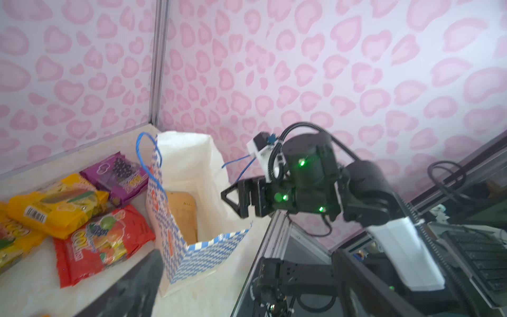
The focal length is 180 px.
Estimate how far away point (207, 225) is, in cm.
62.5
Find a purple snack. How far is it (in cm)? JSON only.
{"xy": [118, 176], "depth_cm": 54.2}
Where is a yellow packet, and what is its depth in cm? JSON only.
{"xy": [57, 209], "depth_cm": 40.6}
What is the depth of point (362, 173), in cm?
26.0
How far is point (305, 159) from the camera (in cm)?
23.8
